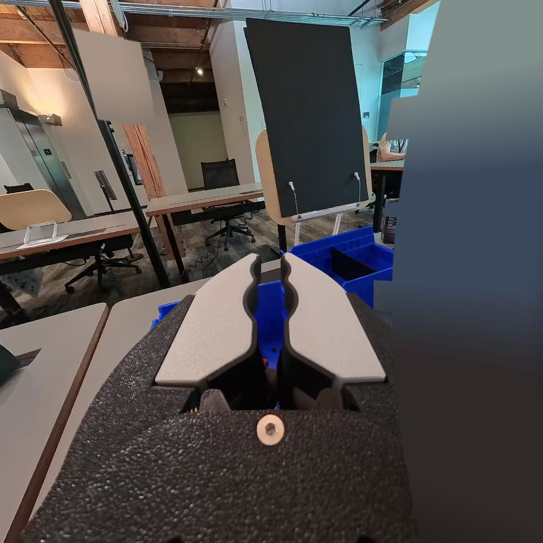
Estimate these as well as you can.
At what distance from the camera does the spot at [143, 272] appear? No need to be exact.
2.5 m

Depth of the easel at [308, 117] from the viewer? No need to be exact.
0.6 m

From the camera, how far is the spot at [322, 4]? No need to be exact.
3.8 m

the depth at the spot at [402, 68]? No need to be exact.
4.5 m

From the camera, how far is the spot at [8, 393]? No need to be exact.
0.4 m

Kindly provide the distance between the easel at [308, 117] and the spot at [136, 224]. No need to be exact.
1.4 m

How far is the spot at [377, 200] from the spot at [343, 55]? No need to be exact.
2.4 m

